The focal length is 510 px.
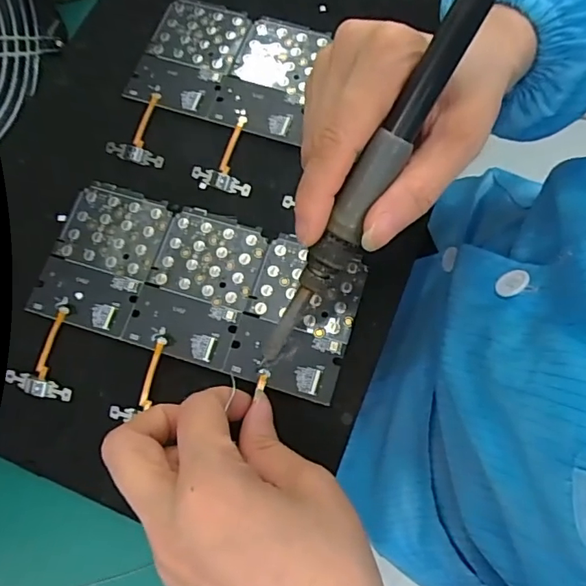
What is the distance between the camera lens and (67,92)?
0.310 metres

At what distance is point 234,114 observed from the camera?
29.6cm

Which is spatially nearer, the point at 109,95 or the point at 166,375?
the point at 166,375

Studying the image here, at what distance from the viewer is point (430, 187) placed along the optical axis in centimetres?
19.9

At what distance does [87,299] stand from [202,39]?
0.569 ft

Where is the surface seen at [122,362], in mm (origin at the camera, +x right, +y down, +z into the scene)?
(-87, 35, 258)

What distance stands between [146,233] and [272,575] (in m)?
0.181

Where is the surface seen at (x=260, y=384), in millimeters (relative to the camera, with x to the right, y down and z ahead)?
(-16, 45, 249)

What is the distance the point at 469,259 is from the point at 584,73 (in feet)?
0.421

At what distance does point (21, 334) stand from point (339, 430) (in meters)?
0.169

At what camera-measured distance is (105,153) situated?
0.964ft

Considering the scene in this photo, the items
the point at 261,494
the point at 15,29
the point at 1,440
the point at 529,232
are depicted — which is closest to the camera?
the point at 261,494

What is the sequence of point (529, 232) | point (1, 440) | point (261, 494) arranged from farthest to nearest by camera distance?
1. point (529, 232)
2. point (1, 440)
3. point (261, 494)

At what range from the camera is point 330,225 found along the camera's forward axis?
209mm

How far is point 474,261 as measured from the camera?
0.337 metres

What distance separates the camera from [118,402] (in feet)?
0.832

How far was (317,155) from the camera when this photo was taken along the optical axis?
19.8 centimetres

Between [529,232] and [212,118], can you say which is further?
[529,232]

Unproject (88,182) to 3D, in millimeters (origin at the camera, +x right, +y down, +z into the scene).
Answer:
(-115, -62, 287)

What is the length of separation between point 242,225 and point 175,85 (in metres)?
0.102

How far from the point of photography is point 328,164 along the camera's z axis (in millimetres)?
196

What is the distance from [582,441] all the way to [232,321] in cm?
16.1

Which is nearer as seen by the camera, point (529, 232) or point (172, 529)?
point (172, 529)
